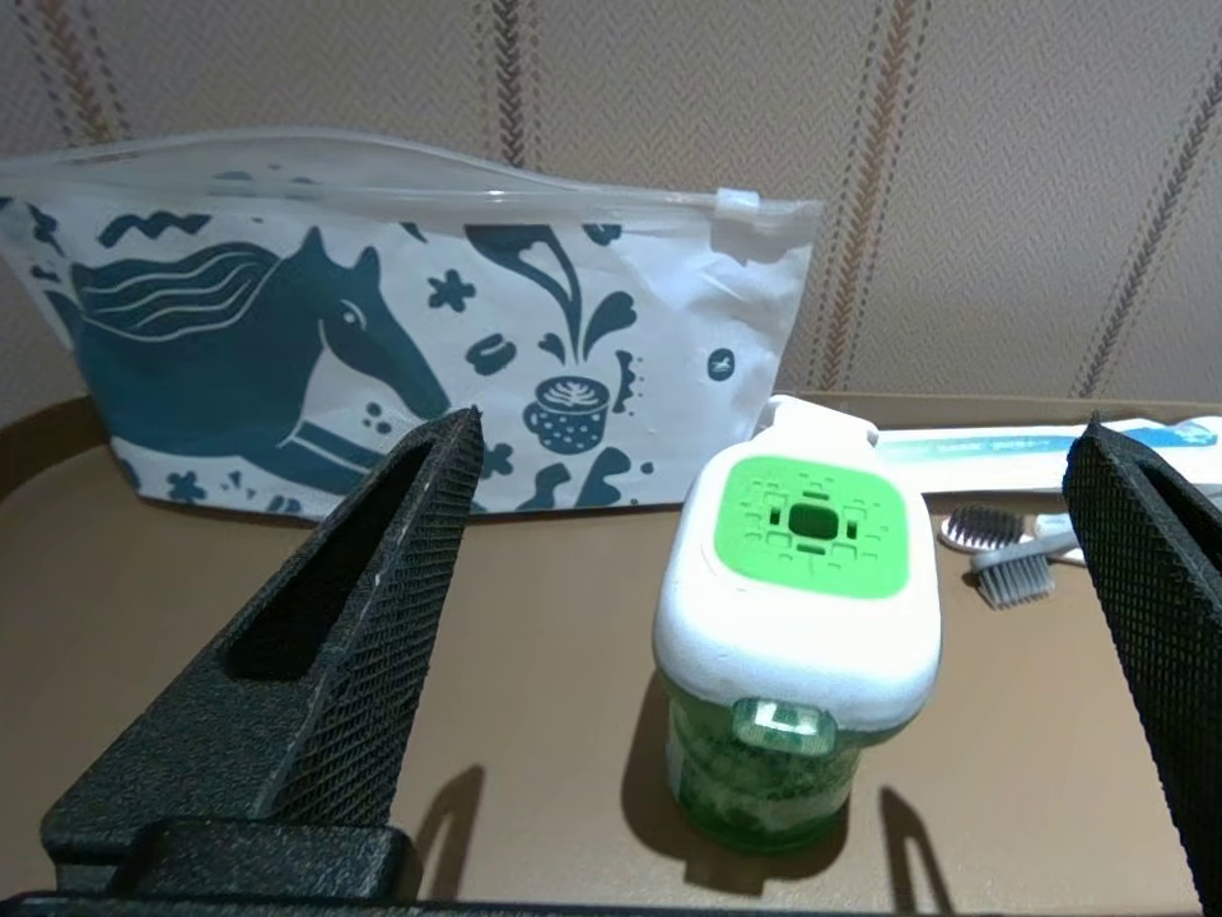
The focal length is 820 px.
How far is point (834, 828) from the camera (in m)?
0.200
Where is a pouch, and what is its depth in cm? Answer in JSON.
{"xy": [391, 330], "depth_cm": 23.2}
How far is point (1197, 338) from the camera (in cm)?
37.4
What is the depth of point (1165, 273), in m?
0.350
